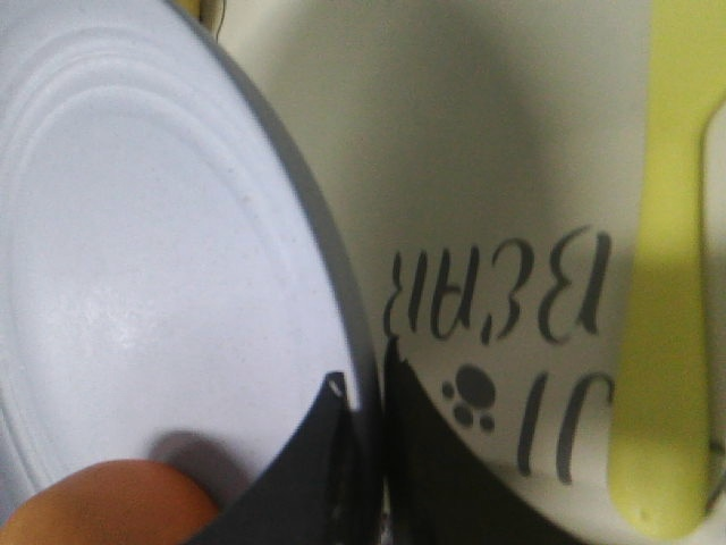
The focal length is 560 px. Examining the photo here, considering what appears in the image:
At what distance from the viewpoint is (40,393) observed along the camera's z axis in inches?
8.19

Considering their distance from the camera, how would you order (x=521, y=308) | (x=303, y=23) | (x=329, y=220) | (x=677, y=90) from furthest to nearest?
(x=303, y=23) > (x=521, y=308) > (x=677, y=90) > (x=329, y=220)

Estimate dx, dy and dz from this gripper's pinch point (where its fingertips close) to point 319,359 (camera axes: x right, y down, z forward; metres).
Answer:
(-0.012, -0.010, 0.008)

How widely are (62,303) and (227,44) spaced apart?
163mm

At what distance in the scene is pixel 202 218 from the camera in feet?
0.464

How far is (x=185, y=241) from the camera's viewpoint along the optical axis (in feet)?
0.482

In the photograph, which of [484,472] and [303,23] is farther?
[303,23]

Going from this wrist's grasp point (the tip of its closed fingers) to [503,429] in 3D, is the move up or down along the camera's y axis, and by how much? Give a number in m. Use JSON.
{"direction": "down", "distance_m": 0.020}

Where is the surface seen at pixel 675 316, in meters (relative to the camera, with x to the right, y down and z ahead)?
(0.076, 0.014, 0.135)

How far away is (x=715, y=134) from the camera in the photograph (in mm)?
132

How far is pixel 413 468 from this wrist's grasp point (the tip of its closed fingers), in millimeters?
39

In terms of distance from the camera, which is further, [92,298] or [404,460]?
[92,298]

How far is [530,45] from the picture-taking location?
16.9 cm

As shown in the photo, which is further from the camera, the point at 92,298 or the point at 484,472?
the point at 92,298

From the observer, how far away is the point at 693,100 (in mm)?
134

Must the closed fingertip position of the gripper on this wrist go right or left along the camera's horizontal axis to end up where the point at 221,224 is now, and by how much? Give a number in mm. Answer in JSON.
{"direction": "left", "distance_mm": 37}

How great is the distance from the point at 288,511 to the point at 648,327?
0.107 meters

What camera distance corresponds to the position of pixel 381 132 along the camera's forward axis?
0.694ft

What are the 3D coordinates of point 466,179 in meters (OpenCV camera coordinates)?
(0.035, -0.026, 0.184)

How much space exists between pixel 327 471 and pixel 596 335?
0.101m

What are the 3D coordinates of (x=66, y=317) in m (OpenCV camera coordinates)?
(-0.098, 0.019, 0.189)

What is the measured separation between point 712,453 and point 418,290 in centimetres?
9.7

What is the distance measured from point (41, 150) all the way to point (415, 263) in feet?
0.414

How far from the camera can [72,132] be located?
0.540 ft

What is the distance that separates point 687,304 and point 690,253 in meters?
0.012

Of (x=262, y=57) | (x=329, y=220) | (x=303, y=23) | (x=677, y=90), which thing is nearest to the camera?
(x=329, y=220)

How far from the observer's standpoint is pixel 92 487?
0.141 m
